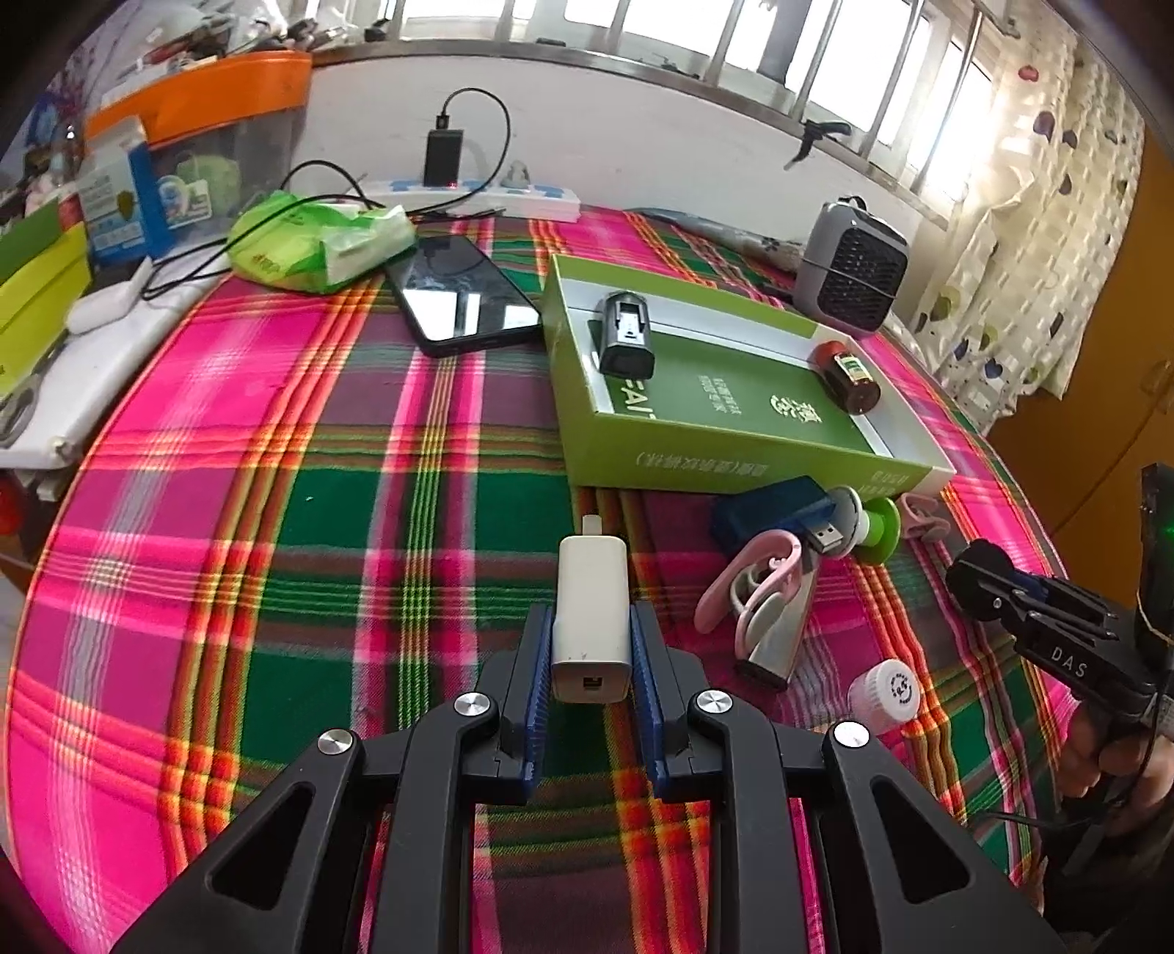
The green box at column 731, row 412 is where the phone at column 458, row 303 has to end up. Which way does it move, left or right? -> right
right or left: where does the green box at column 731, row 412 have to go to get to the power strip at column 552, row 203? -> left
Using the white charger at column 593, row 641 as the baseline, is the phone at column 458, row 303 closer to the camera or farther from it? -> farther
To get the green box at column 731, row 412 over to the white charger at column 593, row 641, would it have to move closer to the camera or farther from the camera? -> closer
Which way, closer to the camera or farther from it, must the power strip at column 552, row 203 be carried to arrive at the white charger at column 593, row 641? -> closer
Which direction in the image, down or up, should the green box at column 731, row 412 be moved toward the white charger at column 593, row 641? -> down
